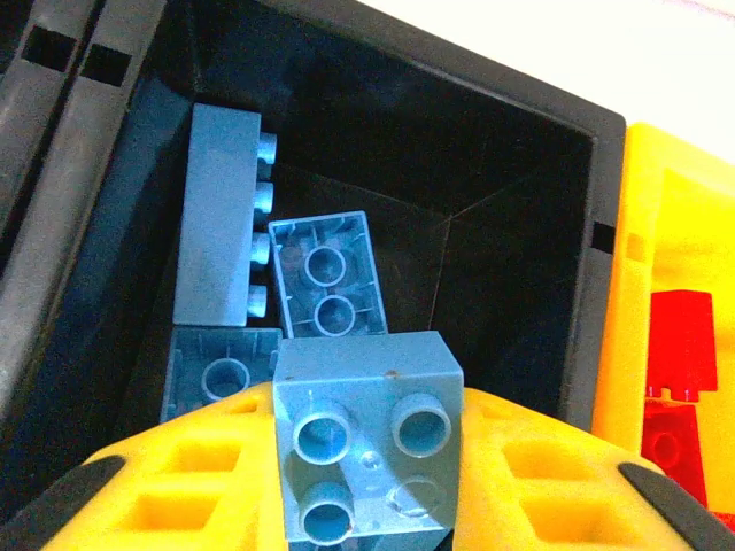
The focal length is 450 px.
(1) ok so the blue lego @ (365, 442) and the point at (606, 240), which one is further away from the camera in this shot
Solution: The point at (606, 240)
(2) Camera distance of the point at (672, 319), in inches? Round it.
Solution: 7 in
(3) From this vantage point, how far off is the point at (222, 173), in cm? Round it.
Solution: 13 cm
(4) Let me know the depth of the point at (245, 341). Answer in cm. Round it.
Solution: 13 cm
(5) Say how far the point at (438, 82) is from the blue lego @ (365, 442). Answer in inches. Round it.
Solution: 3 in
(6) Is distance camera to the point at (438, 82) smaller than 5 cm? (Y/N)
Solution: N
